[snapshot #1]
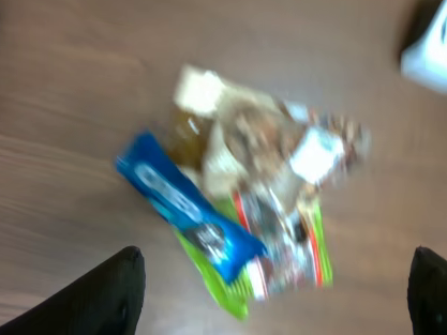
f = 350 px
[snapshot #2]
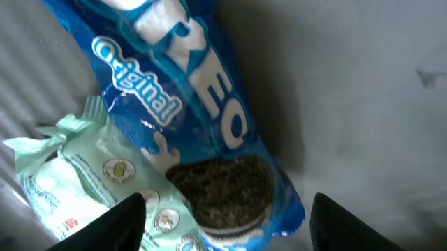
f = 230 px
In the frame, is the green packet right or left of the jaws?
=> left
